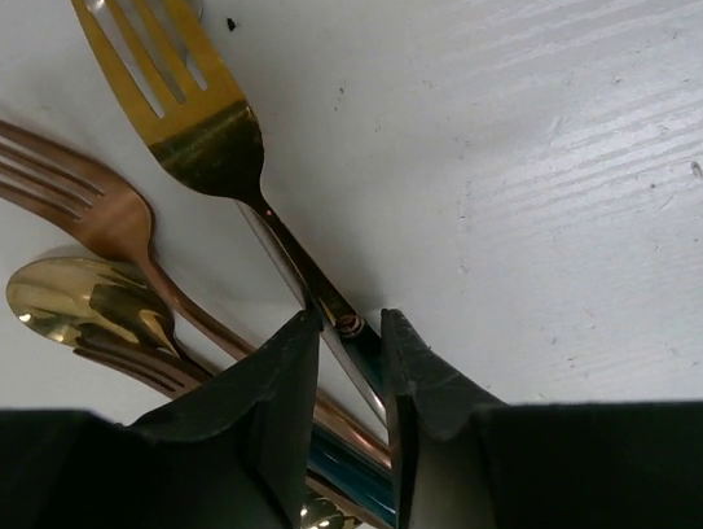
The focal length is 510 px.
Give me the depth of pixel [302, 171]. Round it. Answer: 13 cm.
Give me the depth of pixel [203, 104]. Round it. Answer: 12 cm.
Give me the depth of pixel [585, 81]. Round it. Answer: 12 cm.
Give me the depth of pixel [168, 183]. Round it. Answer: 14 cm.
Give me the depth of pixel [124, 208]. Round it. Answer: 14 cm.
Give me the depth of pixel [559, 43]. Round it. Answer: 11 cm.
